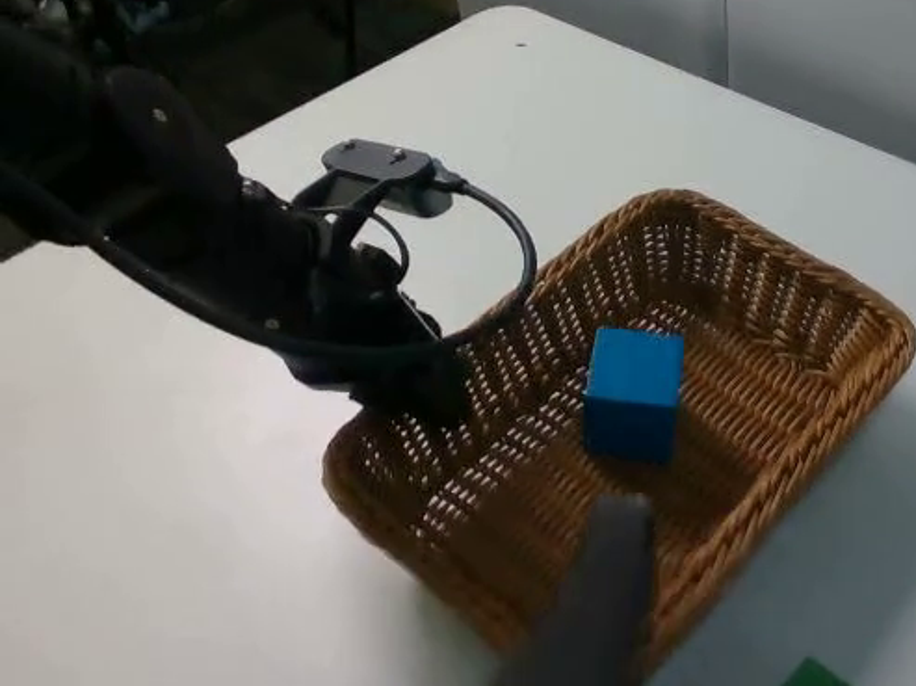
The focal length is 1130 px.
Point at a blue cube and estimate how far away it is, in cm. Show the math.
Position in the image: (636, 391)
Endpoints: (625, 459), (638, 329)
Size in pixels = √((638 − 625)² + (459 − 329)²) = 131 px
True size ≈ 7.4 cm
Distance from the camera = focal length × true size ÷ size in pixels = 1130 × 7.4 ÷ 131 = 63.8 cm
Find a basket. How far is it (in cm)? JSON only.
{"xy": [818, 333], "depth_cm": 68.0}
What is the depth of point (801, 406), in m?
0.669
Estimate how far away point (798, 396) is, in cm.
67.5
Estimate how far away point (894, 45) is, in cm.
87.4
